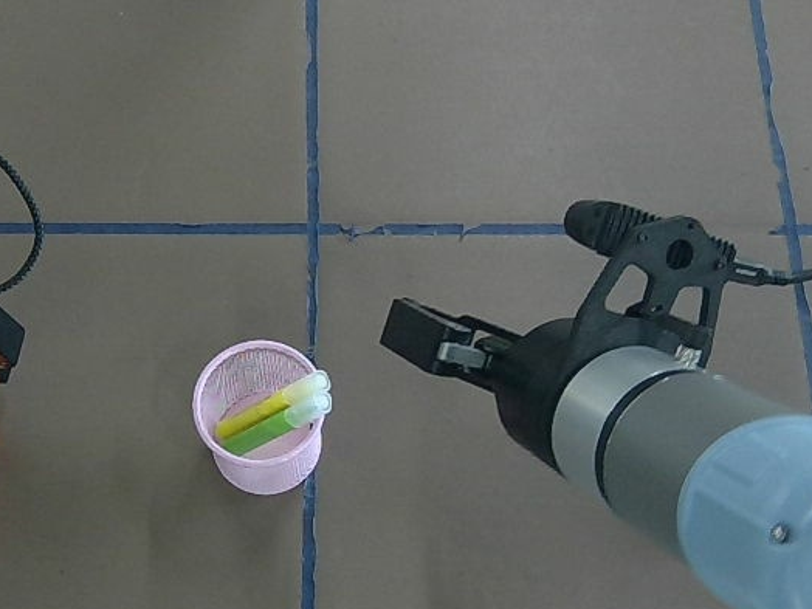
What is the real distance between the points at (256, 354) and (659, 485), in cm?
41.5
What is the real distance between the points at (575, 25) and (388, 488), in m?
0.461
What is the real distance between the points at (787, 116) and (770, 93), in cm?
2.6
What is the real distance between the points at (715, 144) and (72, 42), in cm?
57.1
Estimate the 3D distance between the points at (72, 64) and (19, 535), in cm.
41.5
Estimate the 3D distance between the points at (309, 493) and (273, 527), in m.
0.037
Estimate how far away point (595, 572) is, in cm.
79.8
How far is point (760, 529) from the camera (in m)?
0.366
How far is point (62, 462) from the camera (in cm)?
82.6
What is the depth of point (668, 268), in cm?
50.3
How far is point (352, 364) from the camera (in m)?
0.858
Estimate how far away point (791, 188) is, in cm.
91.6
